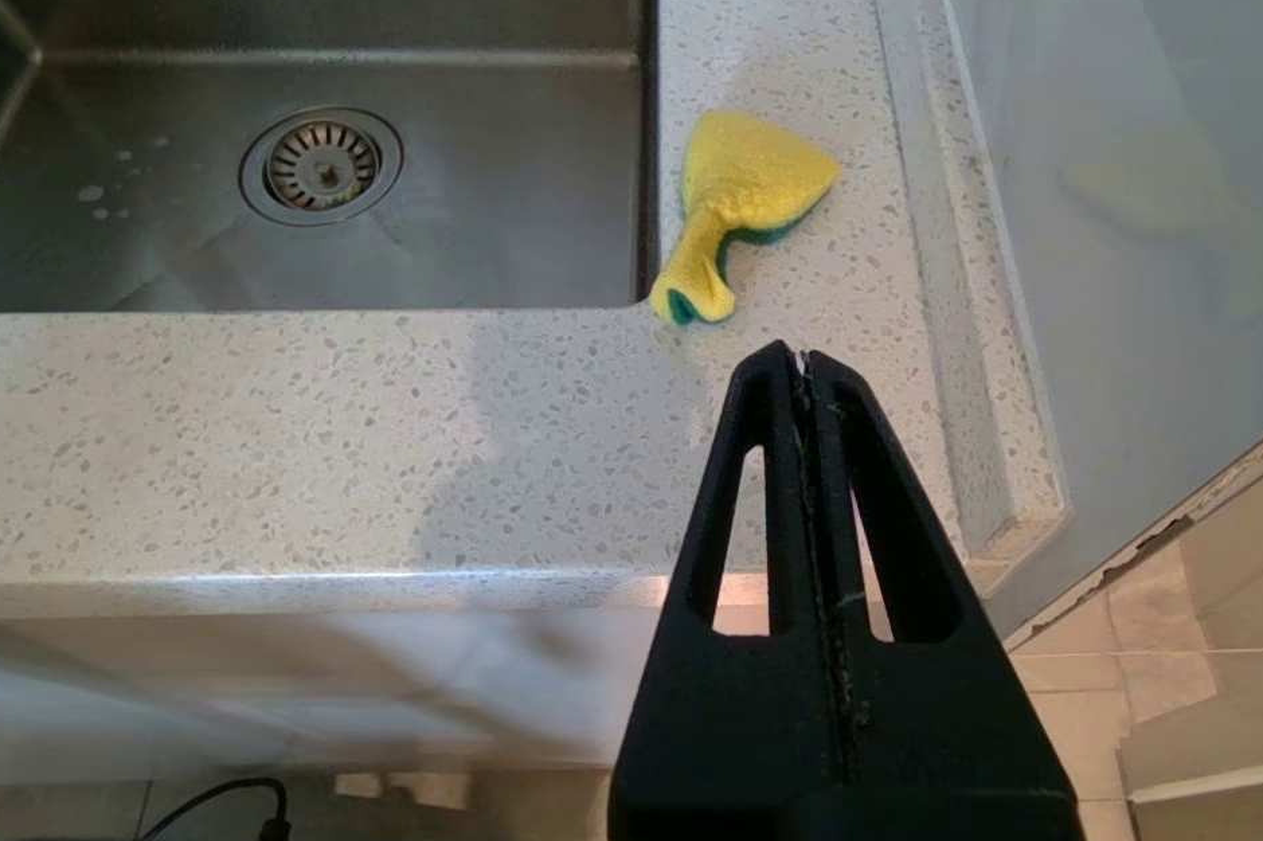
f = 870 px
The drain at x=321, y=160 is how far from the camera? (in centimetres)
64.3 centimetres

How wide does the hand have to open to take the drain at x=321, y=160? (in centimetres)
11.6 centimetres

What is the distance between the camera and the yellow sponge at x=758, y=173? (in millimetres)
347 millimetres

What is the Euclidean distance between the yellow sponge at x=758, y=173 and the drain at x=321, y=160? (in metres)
0.439 metres

